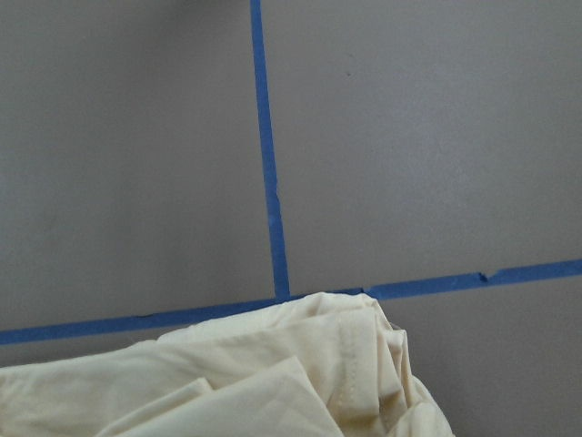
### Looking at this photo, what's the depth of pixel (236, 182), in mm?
approximately 321 mm

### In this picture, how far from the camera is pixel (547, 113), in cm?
approximately 30.9 cm

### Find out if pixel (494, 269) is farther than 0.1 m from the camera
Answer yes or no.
yes

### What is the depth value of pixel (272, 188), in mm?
approximately 315 mm

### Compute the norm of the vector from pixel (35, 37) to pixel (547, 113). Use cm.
approximately 48.0 cm

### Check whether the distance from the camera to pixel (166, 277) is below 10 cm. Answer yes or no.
no

